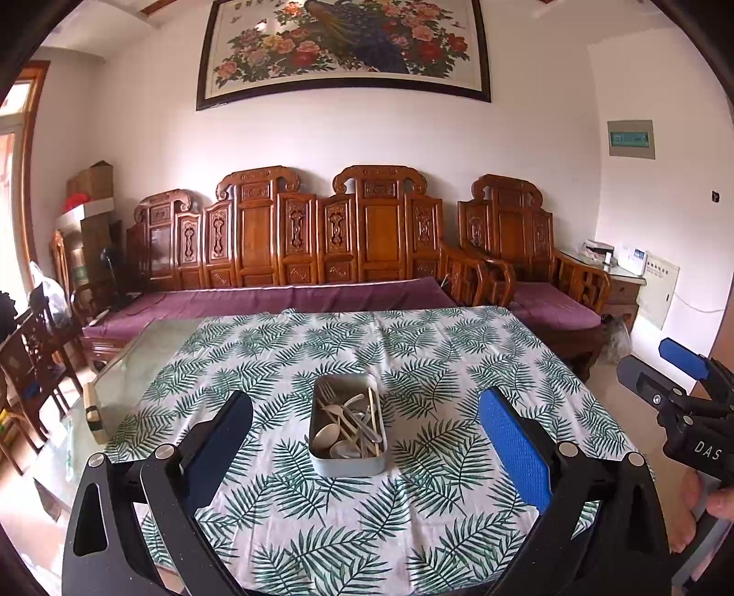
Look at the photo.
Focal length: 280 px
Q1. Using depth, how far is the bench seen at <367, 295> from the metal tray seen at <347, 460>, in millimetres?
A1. 1016

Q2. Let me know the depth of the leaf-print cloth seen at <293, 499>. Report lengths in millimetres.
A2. 346

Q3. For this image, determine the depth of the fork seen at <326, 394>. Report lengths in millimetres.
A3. 537

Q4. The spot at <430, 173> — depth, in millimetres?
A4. 1452

